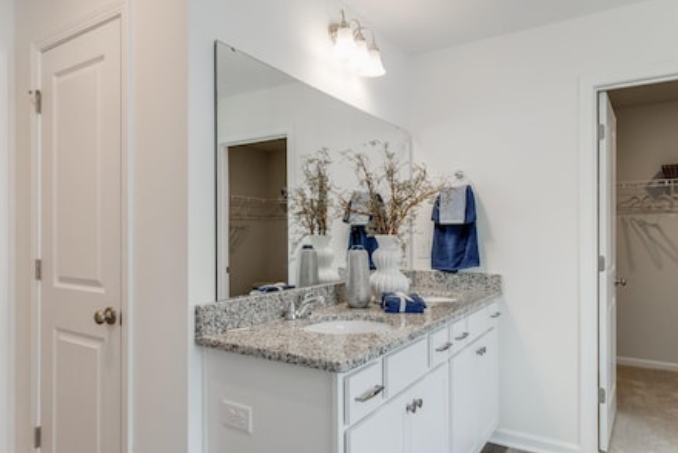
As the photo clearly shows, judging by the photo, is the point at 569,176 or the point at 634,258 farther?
the point at 634,258

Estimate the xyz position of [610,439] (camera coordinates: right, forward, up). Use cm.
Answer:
(161, 289, -127)

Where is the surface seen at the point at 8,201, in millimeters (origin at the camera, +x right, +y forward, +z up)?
(-1519, 2113, 116)

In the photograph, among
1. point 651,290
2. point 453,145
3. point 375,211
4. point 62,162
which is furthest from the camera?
point 651,290

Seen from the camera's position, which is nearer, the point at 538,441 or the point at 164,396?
the point at 164,396

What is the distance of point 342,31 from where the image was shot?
92.0 inches

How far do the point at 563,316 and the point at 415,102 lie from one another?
160 cm

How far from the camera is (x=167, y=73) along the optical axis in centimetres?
162

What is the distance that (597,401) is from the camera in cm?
268

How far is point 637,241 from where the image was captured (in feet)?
14.8

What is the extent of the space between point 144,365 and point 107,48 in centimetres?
121

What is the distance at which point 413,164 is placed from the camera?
3.20m

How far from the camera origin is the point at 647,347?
177 inches

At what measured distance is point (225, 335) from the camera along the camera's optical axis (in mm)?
1616

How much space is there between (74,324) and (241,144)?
1.00 metres

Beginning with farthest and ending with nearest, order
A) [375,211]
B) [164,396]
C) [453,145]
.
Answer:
[453,145] > [375,211] > [164,396]

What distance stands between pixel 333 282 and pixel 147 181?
3.49 ft

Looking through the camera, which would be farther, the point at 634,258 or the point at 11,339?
the point at 634,258

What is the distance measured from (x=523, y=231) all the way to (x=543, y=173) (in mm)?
350

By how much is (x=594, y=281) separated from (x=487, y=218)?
0.66 metres

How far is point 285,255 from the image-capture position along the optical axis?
209cm

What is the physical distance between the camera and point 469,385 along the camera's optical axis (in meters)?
2.33

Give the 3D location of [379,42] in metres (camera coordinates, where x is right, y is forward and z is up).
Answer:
(0.23, 2.87, 1.08)
